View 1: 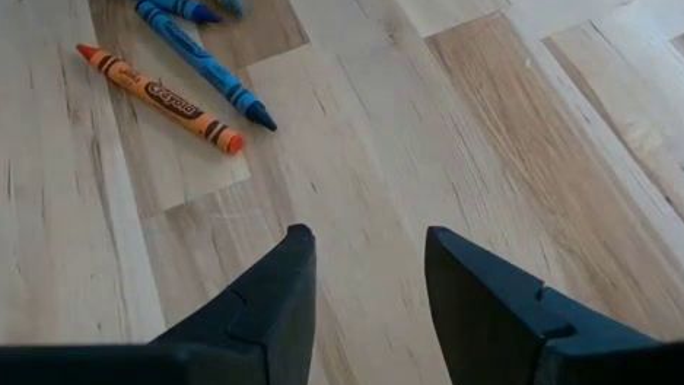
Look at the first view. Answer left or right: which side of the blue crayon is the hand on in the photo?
right

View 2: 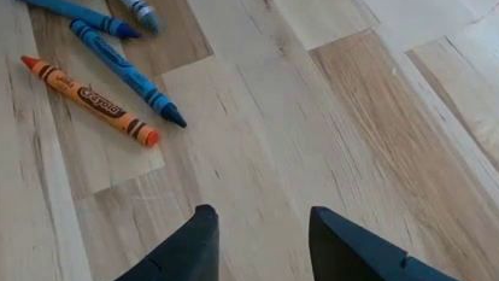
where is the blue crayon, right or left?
left

